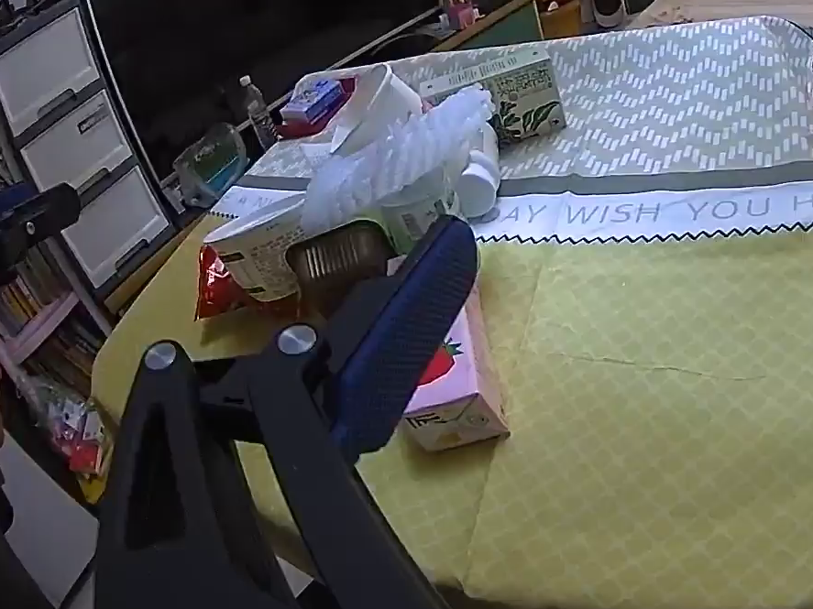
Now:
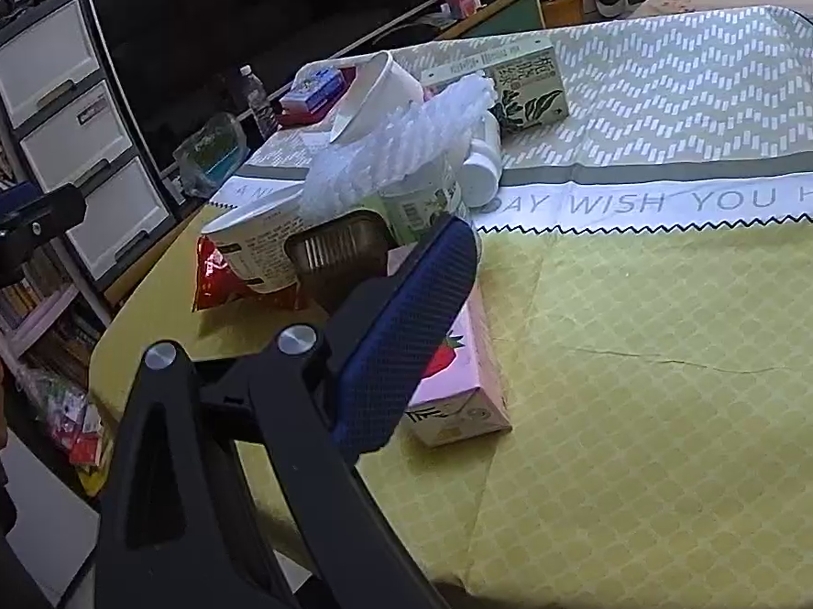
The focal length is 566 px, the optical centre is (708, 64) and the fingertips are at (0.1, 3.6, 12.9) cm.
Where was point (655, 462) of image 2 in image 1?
[652, 467]
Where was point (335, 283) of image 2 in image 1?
[336, 290]
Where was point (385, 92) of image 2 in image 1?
[384, 104]
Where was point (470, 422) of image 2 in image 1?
[469, 428]
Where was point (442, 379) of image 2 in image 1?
[441, 386]
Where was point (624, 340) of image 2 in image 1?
[621, 348]
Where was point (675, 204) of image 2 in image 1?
[670, 214]
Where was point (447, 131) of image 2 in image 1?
[446, 142]
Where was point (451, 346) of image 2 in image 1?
[450, 353]
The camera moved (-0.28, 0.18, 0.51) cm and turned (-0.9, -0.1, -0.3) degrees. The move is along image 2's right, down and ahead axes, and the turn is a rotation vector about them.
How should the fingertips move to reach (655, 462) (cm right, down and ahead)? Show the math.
Match in image 1: (652, 467)
Lens distortion: too large to triangulate
Depth by eye: about 19.8 cm
Right of the camera: about -2.3 cm
Down from the camera: about 17.1 cm
Offset = (right, down, depth) - fingertips = (-2.3, 17.1, 19.8) - (0.1, 3.6, 12.9) = (-2.4, 13.5, 6.9) cm
Between the fingers? no
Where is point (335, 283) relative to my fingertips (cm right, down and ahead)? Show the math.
Match in image 1: (336, 290)
Lens distortion: too large to triangulate
Depth by eye: about 25.3 cm
Right of the camera: about -21.3 cm
Down from the camera: about 12.5 cm
Offset = (right, down, depth) - fingertips = (-21.3, 12.5, 25.3) - (0.1, 3.6, 12.9) = (-21.4, 8.9, 12.4) cm
Between the fingers? no
